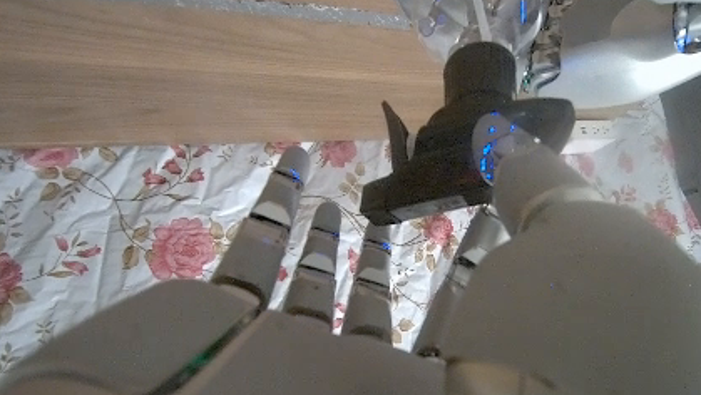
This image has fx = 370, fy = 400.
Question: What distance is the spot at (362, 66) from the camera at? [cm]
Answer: Roughly 49.1 cm.

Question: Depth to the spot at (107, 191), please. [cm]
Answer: Roughly 56.8 cm.

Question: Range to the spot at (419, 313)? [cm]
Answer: Roughly 58.3 cm.

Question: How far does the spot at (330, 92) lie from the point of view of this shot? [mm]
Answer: Roughly 536 mm.

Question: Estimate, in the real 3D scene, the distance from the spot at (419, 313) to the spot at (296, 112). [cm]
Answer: Roughly 33.5 cm.

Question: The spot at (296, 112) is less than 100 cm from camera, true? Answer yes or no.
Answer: Yes.

